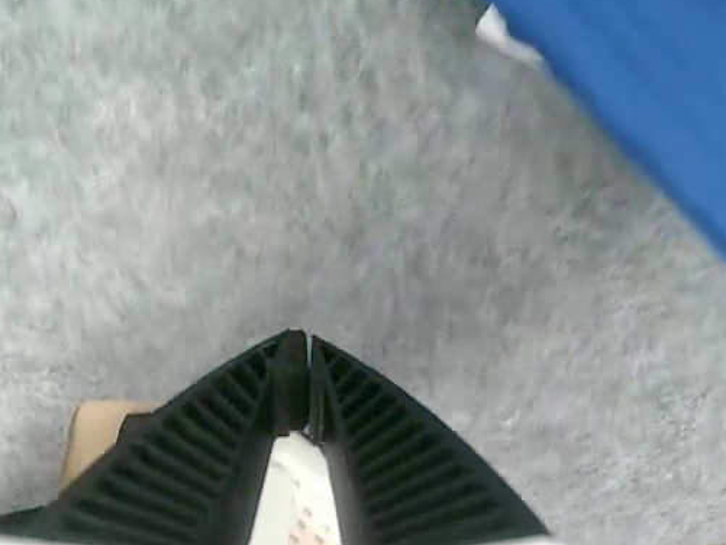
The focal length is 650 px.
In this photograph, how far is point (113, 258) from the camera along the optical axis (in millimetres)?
210

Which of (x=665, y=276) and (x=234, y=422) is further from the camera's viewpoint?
(x=665, y=276)

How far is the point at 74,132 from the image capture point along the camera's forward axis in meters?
0.186

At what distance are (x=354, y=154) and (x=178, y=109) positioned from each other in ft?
0.166

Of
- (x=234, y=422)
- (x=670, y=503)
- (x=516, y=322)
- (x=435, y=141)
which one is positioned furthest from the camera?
(x=670, y=503)

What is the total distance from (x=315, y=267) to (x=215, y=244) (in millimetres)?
32

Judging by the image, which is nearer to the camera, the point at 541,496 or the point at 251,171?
the point at 251,171

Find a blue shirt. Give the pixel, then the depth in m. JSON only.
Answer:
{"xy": [655, 58], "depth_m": 0.134}

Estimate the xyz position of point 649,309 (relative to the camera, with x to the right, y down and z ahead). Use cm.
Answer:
(9.0, 1.1, 20.8)

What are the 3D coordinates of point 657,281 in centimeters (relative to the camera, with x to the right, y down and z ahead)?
(9.0, 0.3, 20.2)

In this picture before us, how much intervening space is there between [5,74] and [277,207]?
8.3cm

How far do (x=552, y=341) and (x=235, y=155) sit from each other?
0.118 m

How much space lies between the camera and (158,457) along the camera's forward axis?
0.308ft

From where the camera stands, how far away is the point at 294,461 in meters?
0.238

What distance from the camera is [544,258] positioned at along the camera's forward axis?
20.0 centimetres

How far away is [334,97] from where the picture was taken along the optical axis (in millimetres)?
175

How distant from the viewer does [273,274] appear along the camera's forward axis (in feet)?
0.686

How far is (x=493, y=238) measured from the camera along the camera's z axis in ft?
0.646
